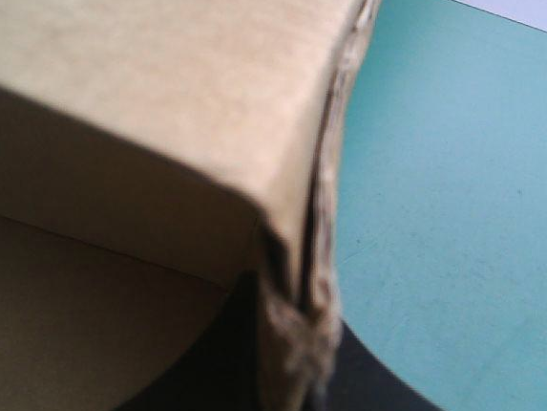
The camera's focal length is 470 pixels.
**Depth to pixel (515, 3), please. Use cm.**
About 44.8 cm from the camera.

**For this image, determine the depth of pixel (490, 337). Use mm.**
The camera is 245 mm from pixel (490, 337).

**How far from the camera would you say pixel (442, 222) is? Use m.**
Roughly 0.285 m.

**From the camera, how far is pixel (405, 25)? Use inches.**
Pixel (405, 25) sits about 16.1 in away.

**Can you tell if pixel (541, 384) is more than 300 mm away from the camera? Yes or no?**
No

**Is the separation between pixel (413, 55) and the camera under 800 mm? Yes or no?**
Yes

